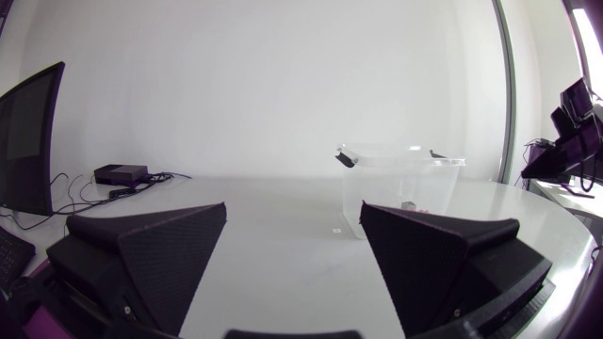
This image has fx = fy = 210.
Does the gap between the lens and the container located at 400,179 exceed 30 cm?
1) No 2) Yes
2
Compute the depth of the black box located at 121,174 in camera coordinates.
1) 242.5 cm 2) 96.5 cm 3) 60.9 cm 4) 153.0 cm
3
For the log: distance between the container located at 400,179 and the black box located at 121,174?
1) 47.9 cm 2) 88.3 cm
2
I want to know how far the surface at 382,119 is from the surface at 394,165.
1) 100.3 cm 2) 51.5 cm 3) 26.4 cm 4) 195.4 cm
2
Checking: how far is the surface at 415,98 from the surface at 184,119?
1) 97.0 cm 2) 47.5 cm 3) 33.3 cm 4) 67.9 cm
1
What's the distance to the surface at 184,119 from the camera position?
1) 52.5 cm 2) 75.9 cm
2
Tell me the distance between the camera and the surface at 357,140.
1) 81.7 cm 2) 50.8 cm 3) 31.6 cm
1
